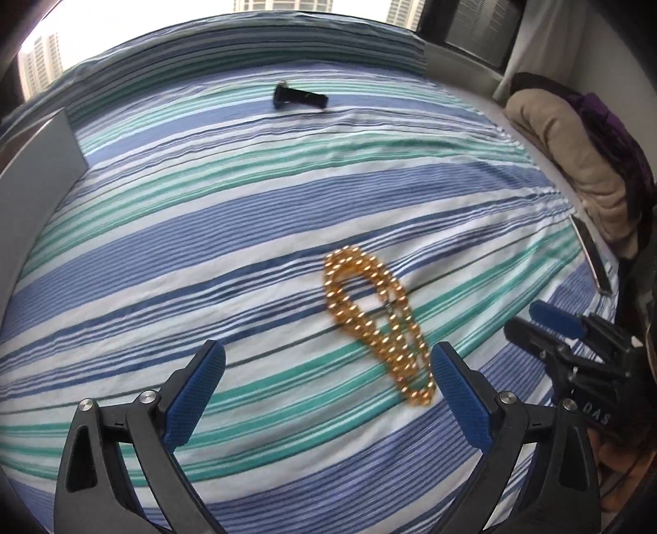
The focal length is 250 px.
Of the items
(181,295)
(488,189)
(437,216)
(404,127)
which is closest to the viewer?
(181,295)

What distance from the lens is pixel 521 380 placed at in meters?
0.141

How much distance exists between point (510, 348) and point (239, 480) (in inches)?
8.17

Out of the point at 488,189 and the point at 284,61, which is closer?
the point at 488,189

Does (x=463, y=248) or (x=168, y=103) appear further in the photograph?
(x=168, y=103)

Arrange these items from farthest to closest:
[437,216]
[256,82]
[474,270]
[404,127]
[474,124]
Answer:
1. [474,124]
2. [256,82]
3. [404,127]
4. [437,216]
5. [474,270]

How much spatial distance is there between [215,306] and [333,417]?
9.5 centimetres

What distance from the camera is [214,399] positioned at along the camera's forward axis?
0.385 feet

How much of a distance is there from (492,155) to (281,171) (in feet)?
1.137

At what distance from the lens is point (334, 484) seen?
0.101m

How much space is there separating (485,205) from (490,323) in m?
0.146

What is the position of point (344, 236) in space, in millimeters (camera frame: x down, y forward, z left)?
(-26, 184, -14)

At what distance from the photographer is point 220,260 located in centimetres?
16.1

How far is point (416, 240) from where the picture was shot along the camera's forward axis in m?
0.193

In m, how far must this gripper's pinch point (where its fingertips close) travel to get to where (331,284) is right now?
0.042

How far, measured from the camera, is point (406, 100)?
0.367 metres

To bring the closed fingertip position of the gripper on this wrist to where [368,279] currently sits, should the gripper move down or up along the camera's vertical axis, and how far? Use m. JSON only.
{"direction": "up", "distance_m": 0.030}

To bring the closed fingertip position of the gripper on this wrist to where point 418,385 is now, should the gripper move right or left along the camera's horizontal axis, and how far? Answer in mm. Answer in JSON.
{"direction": "right", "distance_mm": 56}

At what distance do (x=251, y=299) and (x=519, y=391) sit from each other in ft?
0.686

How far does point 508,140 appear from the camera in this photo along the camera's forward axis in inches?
15.46

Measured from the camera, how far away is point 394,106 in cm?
33.8

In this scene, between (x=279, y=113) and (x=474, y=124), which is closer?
(x=279, y=113)

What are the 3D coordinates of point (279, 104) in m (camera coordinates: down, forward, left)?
(-0.228, 0.287, 0.064)

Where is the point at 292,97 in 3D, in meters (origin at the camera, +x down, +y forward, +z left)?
(-0.220, 0.262, 0.043)

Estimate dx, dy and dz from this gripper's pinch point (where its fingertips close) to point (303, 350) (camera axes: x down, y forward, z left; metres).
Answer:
(0.010, 0.009, 0.013)

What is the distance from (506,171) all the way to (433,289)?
0.966 feet

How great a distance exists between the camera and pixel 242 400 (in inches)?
4.71
